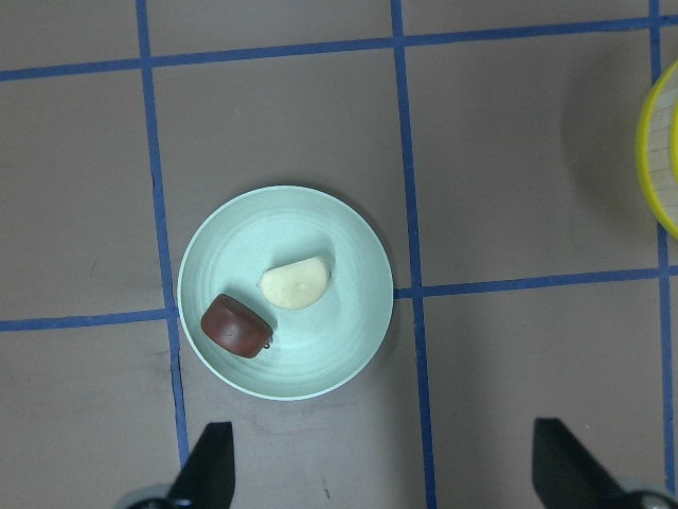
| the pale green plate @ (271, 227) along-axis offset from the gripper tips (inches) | 13 |
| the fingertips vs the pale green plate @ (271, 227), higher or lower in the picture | lower |
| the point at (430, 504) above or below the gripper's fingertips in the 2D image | below |
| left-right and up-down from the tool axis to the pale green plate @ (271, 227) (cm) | 8 to the left and 5 up |
